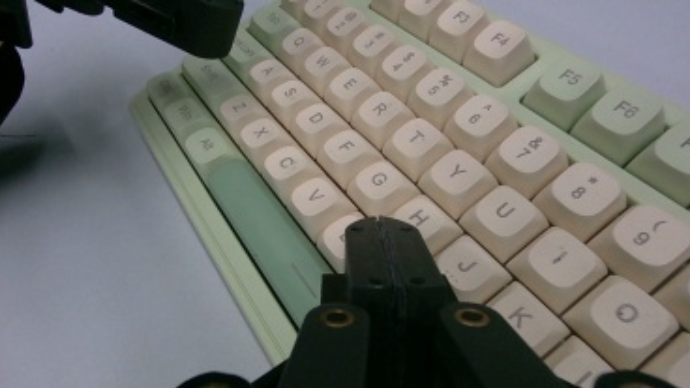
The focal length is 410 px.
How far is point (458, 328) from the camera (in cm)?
6.4
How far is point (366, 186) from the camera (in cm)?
12.9
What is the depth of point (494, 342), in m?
0.06
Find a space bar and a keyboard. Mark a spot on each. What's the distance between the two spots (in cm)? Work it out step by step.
Space bar: at (284, 253), depth ≈ 12.4 cm
Keyboard: at (402, 109), depth ≈ 14.1 cm
Gap in the image plane ≈ 6.2 cm
Depth gap = 14.1 - 12.4 = 1.7 cm
Straight-line distance = √(gap in the image plane² + depth gap²) = √(6.2² + 1.7²) = 6.4 cm
